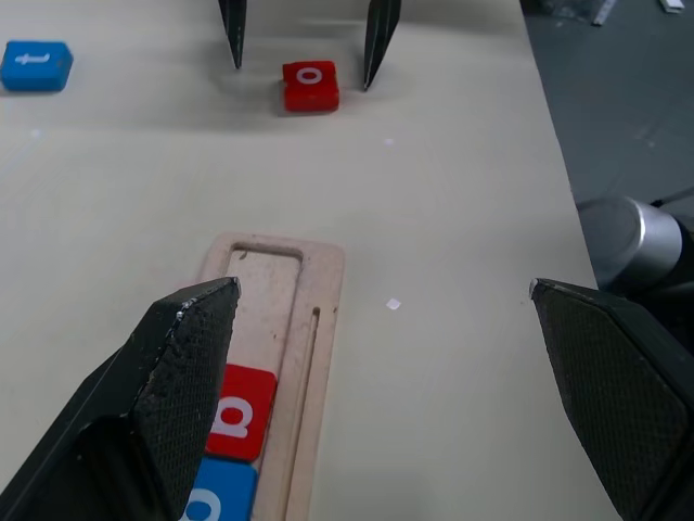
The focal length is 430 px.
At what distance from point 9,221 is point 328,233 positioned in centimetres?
14.0

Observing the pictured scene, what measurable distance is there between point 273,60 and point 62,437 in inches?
9.52

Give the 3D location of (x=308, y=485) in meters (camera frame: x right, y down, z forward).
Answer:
(-0.013, 0.077, 0.146)

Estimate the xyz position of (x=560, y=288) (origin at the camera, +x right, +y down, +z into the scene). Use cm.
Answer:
(4.5, 0.5, 9.0)

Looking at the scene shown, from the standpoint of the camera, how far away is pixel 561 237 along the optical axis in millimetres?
206

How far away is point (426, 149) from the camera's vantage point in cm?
22.6

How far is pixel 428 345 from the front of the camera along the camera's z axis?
175mm

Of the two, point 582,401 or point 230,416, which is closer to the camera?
point 582,401

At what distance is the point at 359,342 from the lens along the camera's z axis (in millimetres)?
174

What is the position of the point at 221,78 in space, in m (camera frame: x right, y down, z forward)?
(-0.070, -0.103, 0.237)

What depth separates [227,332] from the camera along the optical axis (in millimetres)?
94

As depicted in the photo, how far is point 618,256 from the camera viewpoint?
32.8cm

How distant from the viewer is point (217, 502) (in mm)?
137

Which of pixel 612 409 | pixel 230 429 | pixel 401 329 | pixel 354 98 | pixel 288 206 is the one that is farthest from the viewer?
pixel 354 98

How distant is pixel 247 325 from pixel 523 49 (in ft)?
0.811

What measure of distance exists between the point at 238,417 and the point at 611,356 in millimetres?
121

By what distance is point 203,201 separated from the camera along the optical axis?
198 millimetres

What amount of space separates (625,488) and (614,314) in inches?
1.10

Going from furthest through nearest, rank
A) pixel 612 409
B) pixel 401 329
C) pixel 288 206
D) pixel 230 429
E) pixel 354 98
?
pixel 354 98, pixel 288 206, pixel 401 329, pixel 230 429, pixel 612 409

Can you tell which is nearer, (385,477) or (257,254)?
(385,477)

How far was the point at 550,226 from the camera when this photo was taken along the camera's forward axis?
0.209 meters

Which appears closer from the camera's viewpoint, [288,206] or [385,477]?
[385,477]
